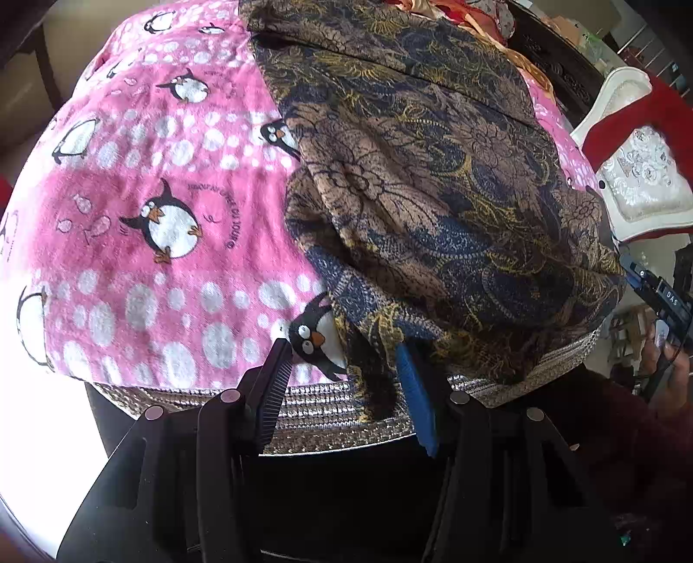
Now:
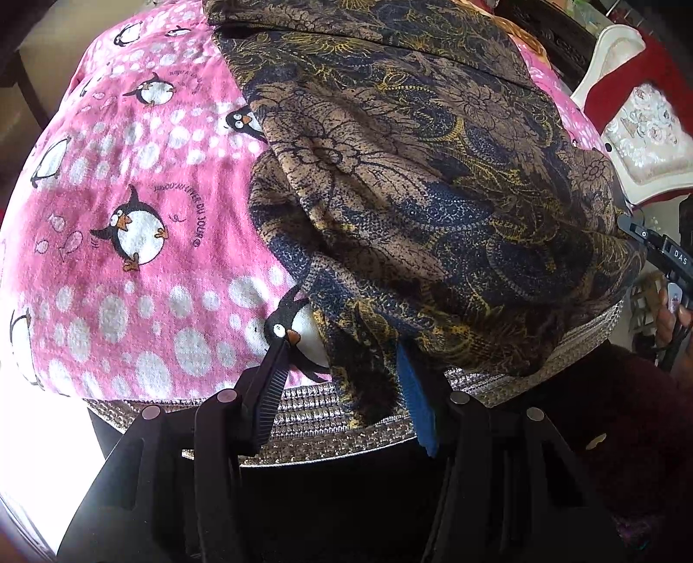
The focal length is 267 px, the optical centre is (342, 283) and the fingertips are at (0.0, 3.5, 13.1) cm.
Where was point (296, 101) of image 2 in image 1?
[330, 124]
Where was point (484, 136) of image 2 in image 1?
[487, 174]
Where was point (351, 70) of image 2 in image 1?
[376, 98]
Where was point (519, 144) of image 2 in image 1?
[518, 182]
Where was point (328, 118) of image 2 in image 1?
[357, 146]
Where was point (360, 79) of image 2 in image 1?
[383, 108]
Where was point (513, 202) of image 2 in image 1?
[507, 237]
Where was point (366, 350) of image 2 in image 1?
[377, 355]
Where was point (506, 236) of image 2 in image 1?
[500, 267]
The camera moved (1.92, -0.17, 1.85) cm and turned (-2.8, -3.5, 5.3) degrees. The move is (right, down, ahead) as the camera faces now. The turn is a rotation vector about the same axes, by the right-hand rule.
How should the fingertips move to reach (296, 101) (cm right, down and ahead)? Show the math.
Match in image 1: (330, 124)
Lens distortion: too large to triangulate
Estimated depth ≈ 13.9 cm
Right of the camera ≈ -2.9 cm
Down from the camera ≈ -11.6 cm
From the fingertips = (right, down, depth) − fingertips = (-2.9, -11.6, 13.9) − (0.0, 3.5, 13.1) = (-2.9, -15.1, 0.8) cm
Between the fingers? no
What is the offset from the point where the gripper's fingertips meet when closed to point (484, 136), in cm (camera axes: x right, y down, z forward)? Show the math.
Match in image 1: (487, 174)
Lens distortion: too large to triangulate
Estimated depth ≈ 16.8 cm
Right of the camera ≈ 11.3 cm
Down from the camera ≈ -11.8 cm
From the fingertips = (right, down, depth) − fingertips = (11.3, -11.8, 16.8) − (0.0, 3.5, 13.1) = (11.3, -15.3, 3.7) cm
Between the fingers? no
